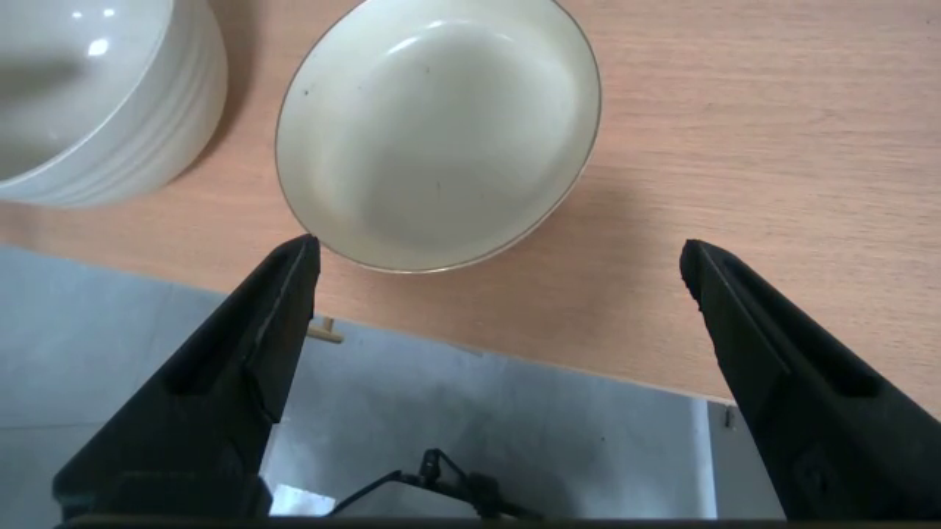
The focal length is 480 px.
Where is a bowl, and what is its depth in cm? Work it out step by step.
Pixel: (438, 119)
Edge pixels: (277, 135), (594, 135)
Size in the image = 594 - 277 = 317 px
True size: about 15.6 cm
Depth = focal length * true size / size in the image = 480 * 15.6 / 317 = 23.6 cm
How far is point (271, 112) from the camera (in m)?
0.287
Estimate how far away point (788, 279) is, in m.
0.204
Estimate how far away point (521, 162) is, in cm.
24.6
